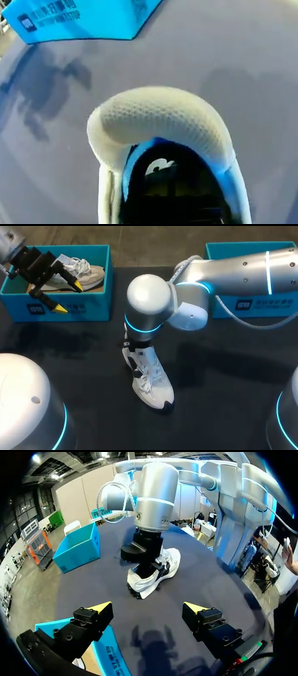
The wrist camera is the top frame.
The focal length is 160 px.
In camera coordinates, pixel (282, 159) has a depth of 12.1 cm.
The estimated depth of pixel (69, 59) from the camera is 23.2 cm.
Measured from the camera, the closer of pixel (84, 217) and pixel (180, 26) is pixel (84, 217).
